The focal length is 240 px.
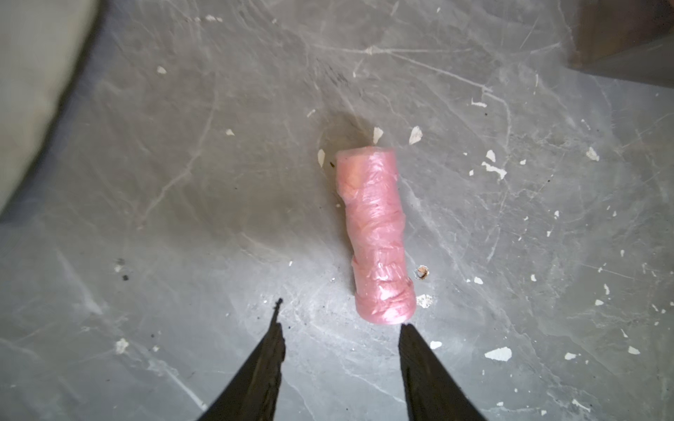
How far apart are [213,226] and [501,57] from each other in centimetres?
24.1

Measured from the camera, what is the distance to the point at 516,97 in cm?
18.6

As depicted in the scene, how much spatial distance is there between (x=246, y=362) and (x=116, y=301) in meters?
0.13

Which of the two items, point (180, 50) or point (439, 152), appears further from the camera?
point (439, 152)

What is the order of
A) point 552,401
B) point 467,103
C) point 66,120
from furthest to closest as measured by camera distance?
point 552,401, point 467,103, point 66,120

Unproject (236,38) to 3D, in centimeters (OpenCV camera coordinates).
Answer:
(-6.5, -9.7, 14.7)

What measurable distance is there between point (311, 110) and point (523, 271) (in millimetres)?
211

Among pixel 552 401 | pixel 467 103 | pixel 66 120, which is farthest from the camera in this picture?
pixel 552 401

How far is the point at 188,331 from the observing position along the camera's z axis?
0.509 ft

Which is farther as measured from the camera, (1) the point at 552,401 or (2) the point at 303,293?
(1) the point at 552,401

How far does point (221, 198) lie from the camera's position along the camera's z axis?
153 millimetres

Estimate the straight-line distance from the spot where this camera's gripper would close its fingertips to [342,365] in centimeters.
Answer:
10.1

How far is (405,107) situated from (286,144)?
0.09 m

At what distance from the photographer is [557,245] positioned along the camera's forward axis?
20.4 cm

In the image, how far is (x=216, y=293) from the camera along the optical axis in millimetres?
156

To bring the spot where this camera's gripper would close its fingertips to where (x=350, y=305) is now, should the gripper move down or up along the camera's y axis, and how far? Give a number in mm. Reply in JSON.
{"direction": "down", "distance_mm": 20}

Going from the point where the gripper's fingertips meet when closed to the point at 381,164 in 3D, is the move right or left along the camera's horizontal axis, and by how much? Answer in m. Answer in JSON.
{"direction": "right", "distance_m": 0.024}

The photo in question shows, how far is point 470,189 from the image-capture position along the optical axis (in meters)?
0.18

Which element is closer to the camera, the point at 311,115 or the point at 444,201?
the point at 311,115

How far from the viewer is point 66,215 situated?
0.454 feet

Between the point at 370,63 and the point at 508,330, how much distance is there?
23.1 centimetres

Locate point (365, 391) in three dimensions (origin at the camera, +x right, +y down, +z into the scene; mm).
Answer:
(20, 135, 181)

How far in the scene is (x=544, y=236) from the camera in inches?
7.89

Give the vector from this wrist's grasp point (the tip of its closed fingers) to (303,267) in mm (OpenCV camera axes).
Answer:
(-25, -9, 70)

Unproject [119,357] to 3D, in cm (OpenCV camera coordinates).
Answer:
(-13.9, 9.1, 14.9)

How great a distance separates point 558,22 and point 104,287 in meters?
0.37

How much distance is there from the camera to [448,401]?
6.0 cm
